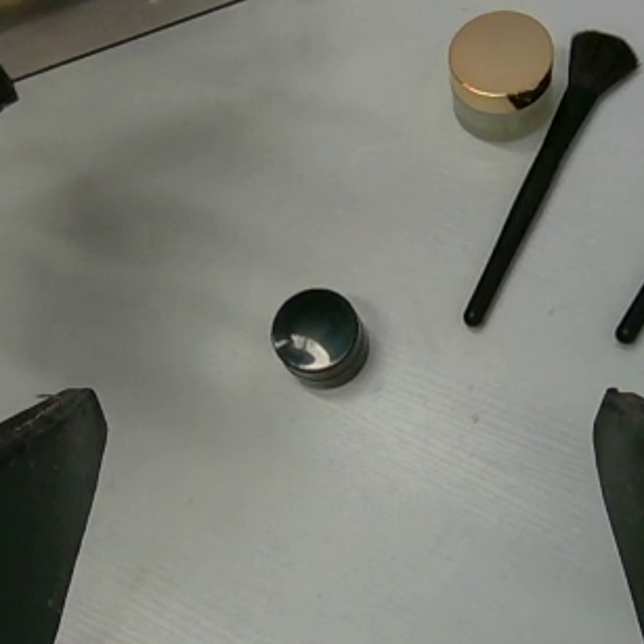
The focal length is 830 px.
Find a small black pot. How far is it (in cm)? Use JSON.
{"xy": [319, 334], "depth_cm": 41.1}
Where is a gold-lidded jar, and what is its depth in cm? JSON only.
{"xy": [502, 68], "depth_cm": 43.2}
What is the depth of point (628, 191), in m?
0.441
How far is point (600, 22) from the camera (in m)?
0.484
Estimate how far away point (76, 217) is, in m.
0.506
